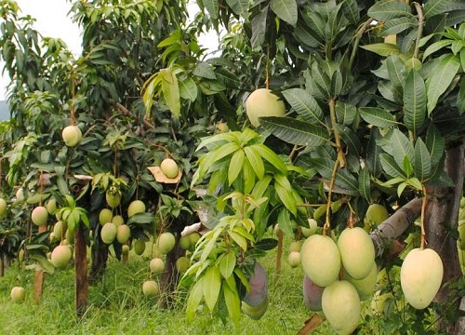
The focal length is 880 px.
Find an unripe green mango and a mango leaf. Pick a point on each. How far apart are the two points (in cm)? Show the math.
Unripe green mango: at (421, 276), depth ~ 181.8 cm
Mango leaf: at (295, 130), depth ~ 199.7 cm
Offset across the image ~ 39.8 cm
Depth offset = 199.7 - 181.8 = 17.9 cm
Straight-line distance = sqrt(offset across the image**2 + depth offset**2) = sqrt(39.8**2 + 17.9**2) = 43.6 cm
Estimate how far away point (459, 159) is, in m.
2.475
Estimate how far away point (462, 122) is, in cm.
194.2
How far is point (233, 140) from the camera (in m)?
1.948
